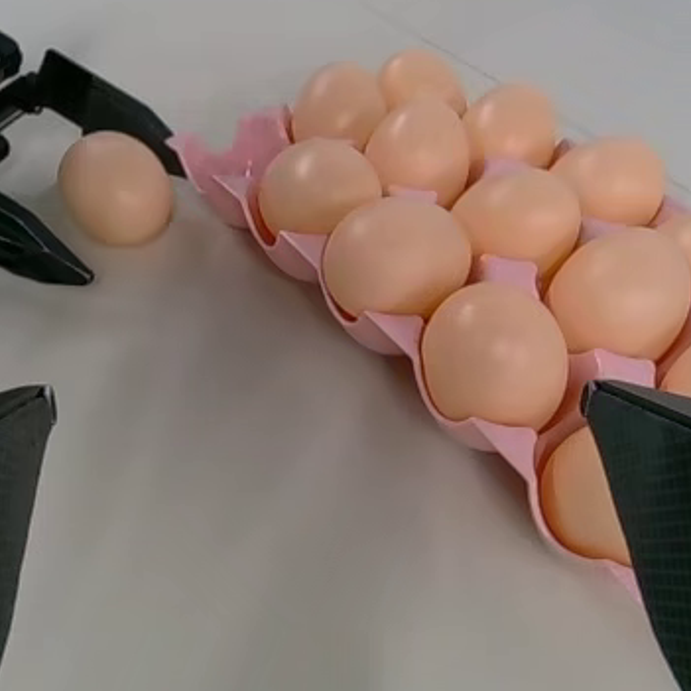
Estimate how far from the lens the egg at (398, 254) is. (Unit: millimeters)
~240 millimeters

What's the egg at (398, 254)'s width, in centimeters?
~4.8 centimeters

